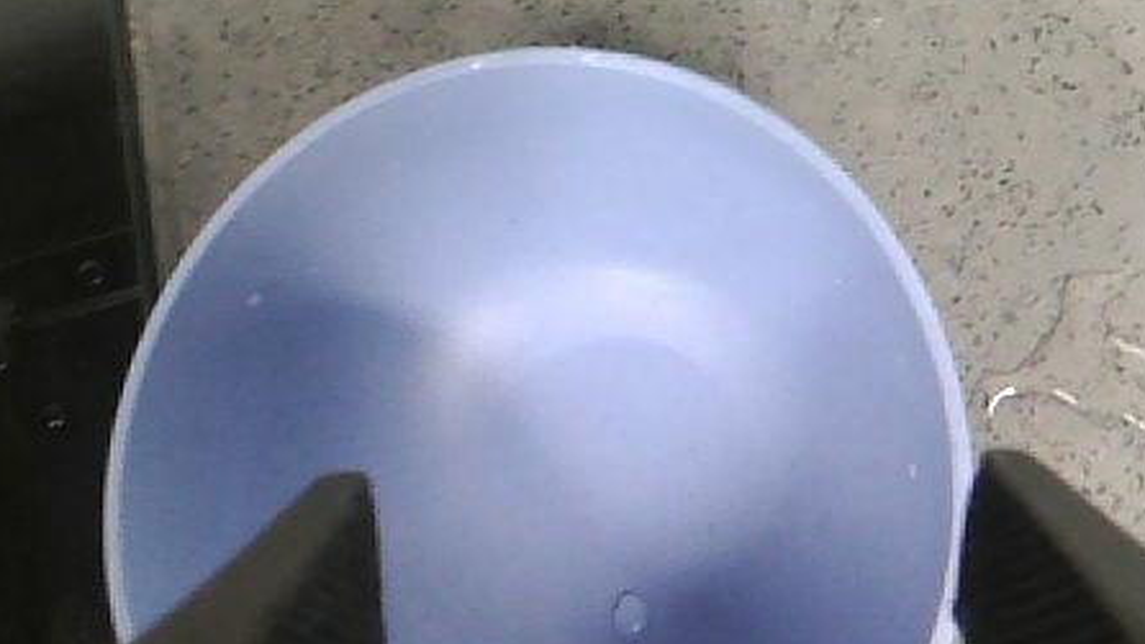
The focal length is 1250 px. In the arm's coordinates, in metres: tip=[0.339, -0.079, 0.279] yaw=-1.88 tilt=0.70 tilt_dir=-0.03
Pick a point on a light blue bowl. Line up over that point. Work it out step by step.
Light blue bowl: pixel (619, 342)
Where the gripper would land: (838, 577)
Offset right in the image ~ -0.047 m
Offset up in the image ~ 0.052 m
Image right, in the arm's axes = (cos(yaw), sin(yaw)) = (cos(-1.88), sin(-1.88)) = (-0.304, -0.953)
Image up, in the arm's axes = (-sin(yaw), cos(yaw)) = (0.953, -0.304)
Move = offset right * image right + offset up * image up = -0.047 * (-0.304, -0.953) + 0.052 * (0.953, -0.304) = (0.064, 0.029) m
Goal = tip + move = (0.339, -0.079) + (0.064, 0.029) = (0.403, -0.050) m
Distance to move = sqrt(0.064**2 + 0.029**2) = 0.070 m
Lined up to begin with (within 0.02 m)? 0.070 >= 0.02, so no
